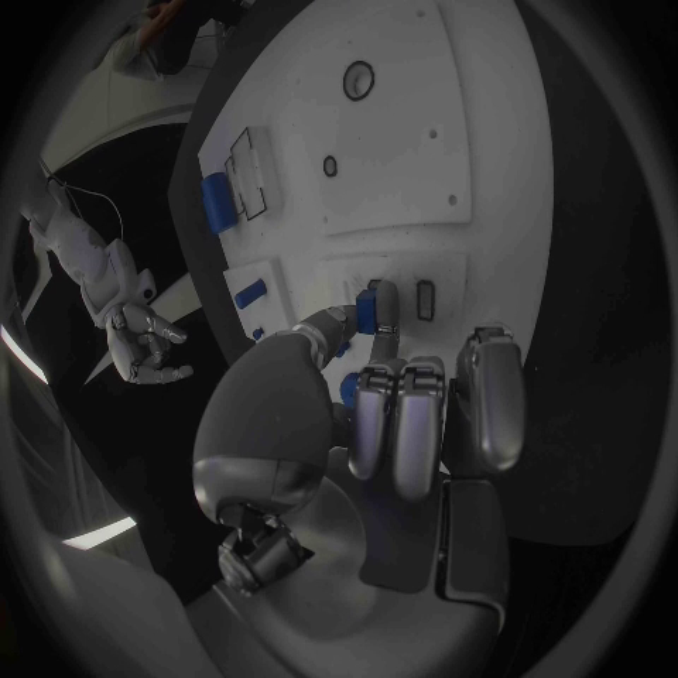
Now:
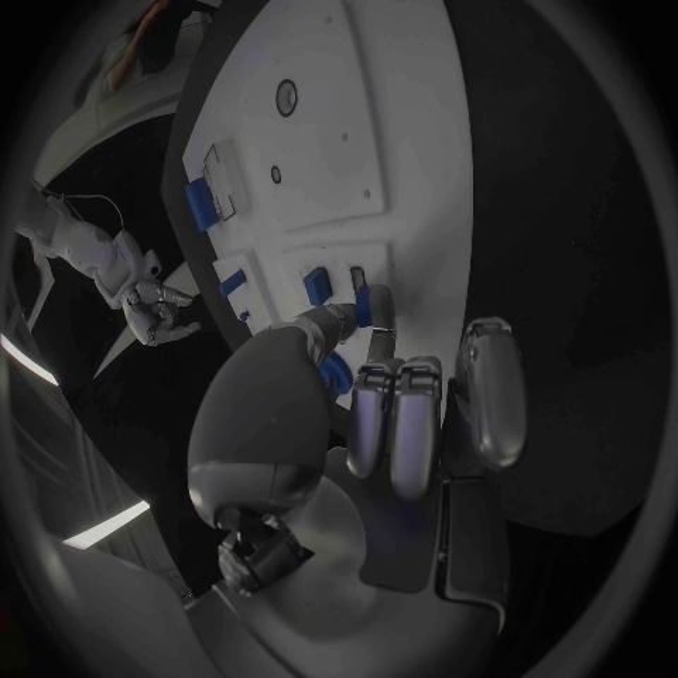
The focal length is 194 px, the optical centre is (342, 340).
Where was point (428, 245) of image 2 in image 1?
[507, 263]
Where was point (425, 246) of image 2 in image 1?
[504, 264]
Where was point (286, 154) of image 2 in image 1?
[348, 143]
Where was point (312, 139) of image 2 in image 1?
[389, 129]
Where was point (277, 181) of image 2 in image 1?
[331, 174]
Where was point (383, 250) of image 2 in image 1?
[463, 264]
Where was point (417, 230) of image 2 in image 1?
[497, 247]
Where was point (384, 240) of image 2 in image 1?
[464, 253]
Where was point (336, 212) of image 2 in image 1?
[410, 216]
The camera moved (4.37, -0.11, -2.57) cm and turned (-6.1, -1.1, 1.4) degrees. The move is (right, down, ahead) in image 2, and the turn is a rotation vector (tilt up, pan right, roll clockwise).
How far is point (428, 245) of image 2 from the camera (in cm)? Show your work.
Match in image 1: (507, 263)
Lens distortion: too large to triangulate
Depth: about 10.3 cm
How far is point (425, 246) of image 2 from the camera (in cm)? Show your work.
Match in image 1: (504, 264)
Lens distortion: too large to triangulate
Depth: about 10.4 cm
